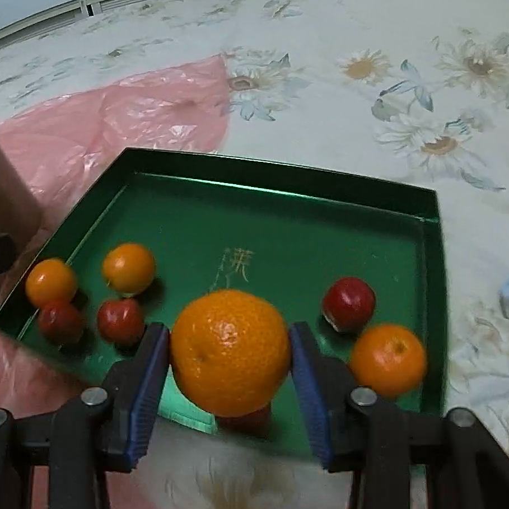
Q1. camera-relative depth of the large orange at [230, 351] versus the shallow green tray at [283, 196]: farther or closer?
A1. Closer

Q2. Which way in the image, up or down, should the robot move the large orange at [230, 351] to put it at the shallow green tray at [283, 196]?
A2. Up

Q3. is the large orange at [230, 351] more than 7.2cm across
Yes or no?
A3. No

